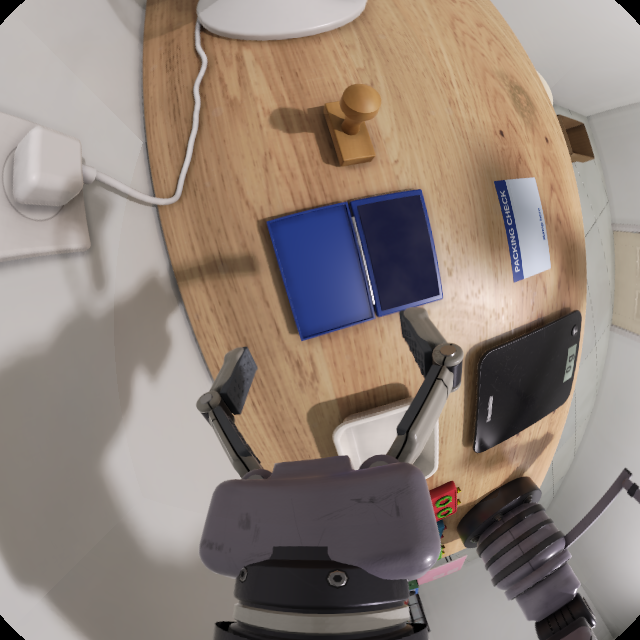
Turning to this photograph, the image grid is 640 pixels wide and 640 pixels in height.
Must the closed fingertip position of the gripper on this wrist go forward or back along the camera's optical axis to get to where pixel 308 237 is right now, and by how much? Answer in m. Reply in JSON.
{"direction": "forward", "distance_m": 0.090}

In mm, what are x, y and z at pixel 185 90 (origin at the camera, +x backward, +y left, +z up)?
(-174, 142, 242)

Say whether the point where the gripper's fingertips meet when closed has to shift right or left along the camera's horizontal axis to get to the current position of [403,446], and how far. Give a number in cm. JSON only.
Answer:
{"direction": "right", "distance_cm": 2.2}

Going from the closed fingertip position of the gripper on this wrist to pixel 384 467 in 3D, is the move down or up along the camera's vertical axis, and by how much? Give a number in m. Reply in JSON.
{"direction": "down", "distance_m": 0.020}

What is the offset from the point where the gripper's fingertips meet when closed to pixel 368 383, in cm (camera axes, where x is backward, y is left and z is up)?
(-14.0, -4.9, -5.4)

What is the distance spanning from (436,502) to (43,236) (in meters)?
0.527

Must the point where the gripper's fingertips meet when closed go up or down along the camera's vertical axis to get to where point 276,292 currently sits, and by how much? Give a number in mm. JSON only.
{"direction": "up", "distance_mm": 39}

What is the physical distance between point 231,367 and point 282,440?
0.202 m

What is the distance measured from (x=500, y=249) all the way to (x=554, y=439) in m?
0.435

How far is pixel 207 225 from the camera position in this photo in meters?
0.218

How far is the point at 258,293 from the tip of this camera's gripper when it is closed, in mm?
130

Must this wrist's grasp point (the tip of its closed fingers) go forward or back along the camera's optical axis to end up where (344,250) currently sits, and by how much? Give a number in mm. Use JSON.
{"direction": "forward", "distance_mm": 97}

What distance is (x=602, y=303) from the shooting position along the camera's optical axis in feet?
3.841

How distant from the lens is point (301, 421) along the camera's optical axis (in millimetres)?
277

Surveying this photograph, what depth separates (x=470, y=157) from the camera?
0.210m

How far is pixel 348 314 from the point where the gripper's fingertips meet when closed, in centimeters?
11.5

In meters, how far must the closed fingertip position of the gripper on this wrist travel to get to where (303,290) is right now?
0.109

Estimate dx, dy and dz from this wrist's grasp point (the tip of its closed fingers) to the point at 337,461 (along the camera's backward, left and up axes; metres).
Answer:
(0.071, -0.002, -0.021)

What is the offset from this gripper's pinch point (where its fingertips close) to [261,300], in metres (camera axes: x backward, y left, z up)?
(-0.111, 0.056, 0.031)

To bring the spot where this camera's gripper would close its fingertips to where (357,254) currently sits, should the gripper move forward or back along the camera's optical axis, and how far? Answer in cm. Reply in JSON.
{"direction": "forward", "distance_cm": 9.9}
